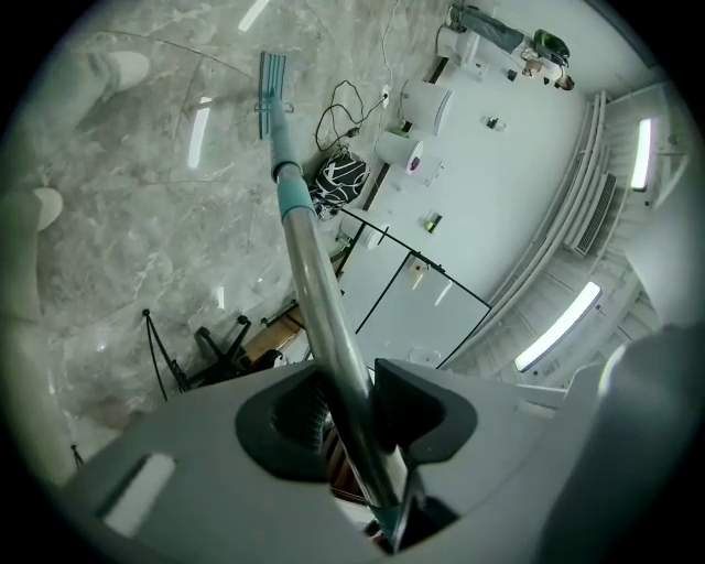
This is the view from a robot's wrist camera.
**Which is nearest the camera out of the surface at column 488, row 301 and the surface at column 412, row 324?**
The surface at column 412, row 324

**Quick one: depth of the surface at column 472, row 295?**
1.20 m

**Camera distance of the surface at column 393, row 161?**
1.58 m

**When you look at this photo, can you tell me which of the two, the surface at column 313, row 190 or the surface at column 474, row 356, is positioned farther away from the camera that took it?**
The surface at column 474, row 356

